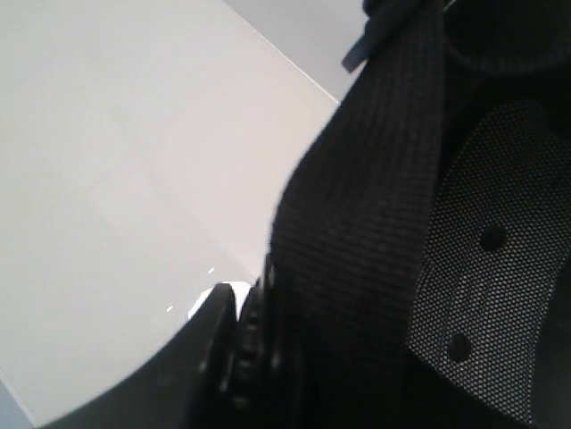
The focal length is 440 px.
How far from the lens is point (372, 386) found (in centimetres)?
7.2

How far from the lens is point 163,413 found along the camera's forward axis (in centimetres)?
6.2

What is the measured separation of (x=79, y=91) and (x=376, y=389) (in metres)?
0.62

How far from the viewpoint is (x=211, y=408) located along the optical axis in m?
0.08

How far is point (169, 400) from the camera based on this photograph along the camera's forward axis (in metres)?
0.07

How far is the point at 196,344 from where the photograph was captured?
0.08 metres

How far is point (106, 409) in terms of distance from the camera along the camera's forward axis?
2.50 inches

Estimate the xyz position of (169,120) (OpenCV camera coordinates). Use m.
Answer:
(-0.146, -0.097, 0.562)

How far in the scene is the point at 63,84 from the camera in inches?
23.52

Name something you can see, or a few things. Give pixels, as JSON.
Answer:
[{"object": "black helmet", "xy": [473, 268]}]

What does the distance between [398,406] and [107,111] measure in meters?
0.59

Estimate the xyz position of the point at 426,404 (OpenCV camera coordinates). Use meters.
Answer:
(0.021, 0.030, 0.065)

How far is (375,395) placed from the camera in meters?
0.07
